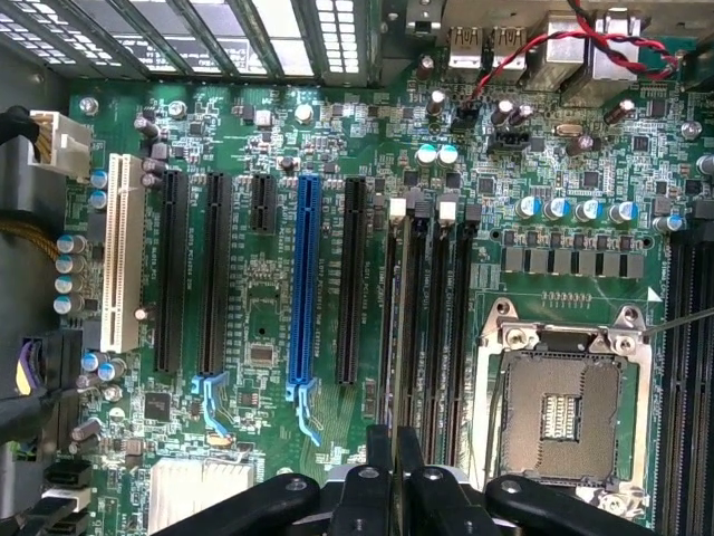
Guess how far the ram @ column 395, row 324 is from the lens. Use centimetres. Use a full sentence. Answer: Seen from the camera, the ram @ column 395, row 324 lies at a depth of 19.7 cm.
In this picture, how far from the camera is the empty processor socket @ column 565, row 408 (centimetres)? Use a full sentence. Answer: The empty processor socket @ column 565, row 408 sits 19.4 cm from the camera.
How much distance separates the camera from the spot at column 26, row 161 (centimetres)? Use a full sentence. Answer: Relative to the camera, the spot at column 26, row 161 sits at a depth of 18.8 cm.
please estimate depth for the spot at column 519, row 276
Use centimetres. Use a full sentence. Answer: The estimated depth of the spot at column 519, row 276 from the camera is 19.6 cm.
